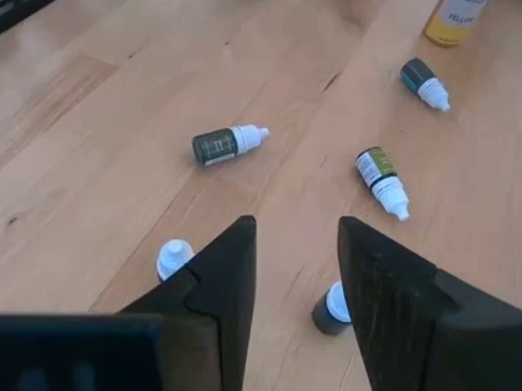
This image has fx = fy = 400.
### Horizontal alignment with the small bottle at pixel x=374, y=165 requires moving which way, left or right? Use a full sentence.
To reach the small bottle at pixel x=374, y=165, the hand has to go right.

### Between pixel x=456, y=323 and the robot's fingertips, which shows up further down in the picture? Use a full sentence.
Pixel x=456, y=323 is further down in the picture.

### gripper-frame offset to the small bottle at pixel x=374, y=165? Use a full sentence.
The TCP reaches the small bottle at pixel x=374, y=165 after a tool-frame translation of 0.060 m right, 0.023 m down and 0.136 m forward.

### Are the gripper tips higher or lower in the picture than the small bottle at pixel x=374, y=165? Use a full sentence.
The gripper tips are lower in the picture.

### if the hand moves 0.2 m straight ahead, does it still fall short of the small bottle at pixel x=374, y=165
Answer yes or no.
No.

